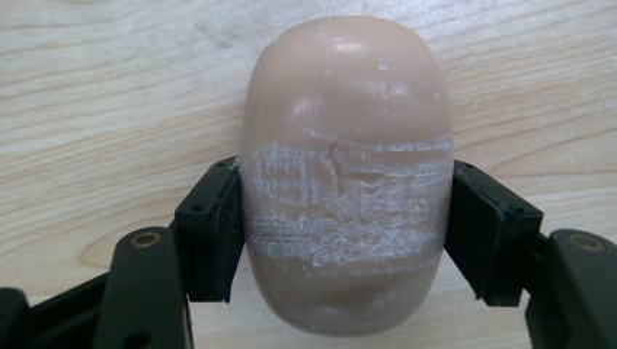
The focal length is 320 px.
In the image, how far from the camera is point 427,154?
0.223 ft

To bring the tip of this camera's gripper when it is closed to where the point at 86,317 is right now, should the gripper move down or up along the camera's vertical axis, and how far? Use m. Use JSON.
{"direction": "down", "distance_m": 0.020}

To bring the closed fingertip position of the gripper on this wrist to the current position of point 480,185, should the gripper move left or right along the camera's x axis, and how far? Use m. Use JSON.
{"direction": "right", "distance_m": 0.033}

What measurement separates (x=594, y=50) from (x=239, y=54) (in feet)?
0.402

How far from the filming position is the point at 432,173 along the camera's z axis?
0.069 metres

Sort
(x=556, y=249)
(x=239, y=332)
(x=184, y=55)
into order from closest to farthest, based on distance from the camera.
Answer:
(x=556, y=249) → (x=184, y=55) → (x=239, y=332)

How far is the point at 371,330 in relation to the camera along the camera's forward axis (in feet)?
0.256

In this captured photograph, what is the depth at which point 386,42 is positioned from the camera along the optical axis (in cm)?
6.7

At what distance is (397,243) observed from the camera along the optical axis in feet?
0.231

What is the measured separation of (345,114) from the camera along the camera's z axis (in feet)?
0.210

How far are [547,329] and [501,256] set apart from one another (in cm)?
1.5

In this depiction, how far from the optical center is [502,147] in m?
0.115

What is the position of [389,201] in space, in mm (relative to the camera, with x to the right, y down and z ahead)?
(17, 6, 67)

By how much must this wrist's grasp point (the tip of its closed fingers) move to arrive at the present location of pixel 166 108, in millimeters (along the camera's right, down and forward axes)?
(-61, -32, 1)

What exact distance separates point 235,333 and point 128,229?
0.202 ft

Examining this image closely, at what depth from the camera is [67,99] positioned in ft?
0.375

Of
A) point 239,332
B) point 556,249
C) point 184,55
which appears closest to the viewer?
point 556,249

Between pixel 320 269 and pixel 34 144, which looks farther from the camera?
pixel 34 144

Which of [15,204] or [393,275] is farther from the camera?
[15,204]

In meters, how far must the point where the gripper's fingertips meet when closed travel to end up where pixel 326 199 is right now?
0.047

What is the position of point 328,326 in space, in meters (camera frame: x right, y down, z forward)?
(0.005, 0.037, 0.076)

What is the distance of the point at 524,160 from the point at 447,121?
6.5 centimetres

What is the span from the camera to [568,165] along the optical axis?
0.116 metres

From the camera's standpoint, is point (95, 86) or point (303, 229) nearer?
point (303, 229)

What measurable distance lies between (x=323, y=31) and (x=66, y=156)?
0.110 meters

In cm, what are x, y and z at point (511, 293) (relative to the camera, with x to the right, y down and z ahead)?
(4.6, 2.7, 7.0)
